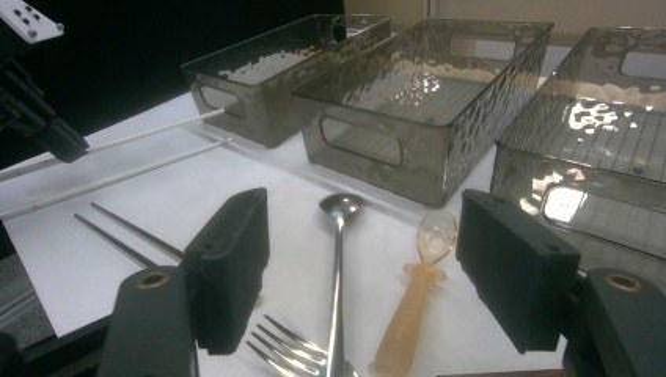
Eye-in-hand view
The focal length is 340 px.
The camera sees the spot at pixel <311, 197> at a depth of 31.2 centimeters.
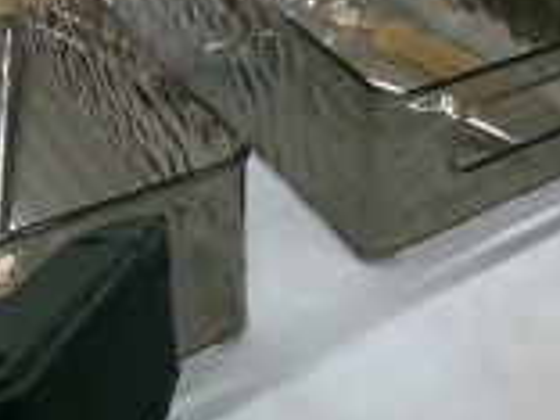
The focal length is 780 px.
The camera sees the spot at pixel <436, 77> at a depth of 39.7 centimeters.
